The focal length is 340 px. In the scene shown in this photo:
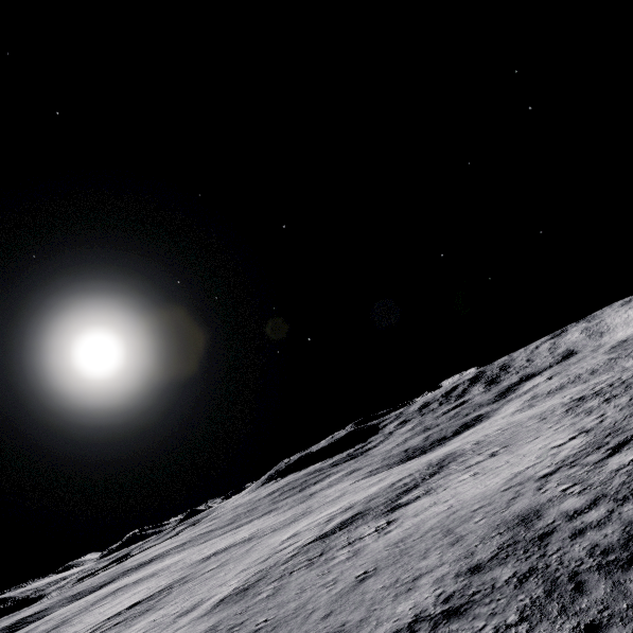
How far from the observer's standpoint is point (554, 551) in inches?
345

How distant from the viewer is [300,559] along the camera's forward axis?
63.8ft

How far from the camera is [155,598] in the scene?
2820cm

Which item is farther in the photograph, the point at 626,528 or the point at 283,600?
the point at 283,600

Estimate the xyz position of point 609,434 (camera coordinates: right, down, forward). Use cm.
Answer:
(1392, 568, 1568)

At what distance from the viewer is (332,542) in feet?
64.9

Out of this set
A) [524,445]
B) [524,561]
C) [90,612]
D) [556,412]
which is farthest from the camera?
[90,612]

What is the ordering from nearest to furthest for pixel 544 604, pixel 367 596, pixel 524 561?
pixel 544 604 → pixel 524 561 → pixel 367 596

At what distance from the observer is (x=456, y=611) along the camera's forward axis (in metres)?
8.29

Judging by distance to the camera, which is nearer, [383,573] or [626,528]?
[626,528]

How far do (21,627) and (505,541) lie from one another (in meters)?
108

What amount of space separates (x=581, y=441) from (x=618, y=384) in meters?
17.3

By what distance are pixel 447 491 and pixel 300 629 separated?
11.1 meters

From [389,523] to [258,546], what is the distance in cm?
1756

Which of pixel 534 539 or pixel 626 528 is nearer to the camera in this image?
pixel 626 528

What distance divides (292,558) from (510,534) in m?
14.9

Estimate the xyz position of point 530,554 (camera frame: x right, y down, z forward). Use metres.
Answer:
(5.98, 6.67, 9.16)

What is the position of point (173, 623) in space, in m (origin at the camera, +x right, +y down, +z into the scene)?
(-8.01, 17.39, 18.84)

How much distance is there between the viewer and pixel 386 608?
9.93 metres

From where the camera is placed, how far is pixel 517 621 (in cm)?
706

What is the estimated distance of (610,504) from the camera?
31.8 feet

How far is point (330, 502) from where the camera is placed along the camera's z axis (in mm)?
36905

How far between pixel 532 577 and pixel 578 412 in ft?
66.4
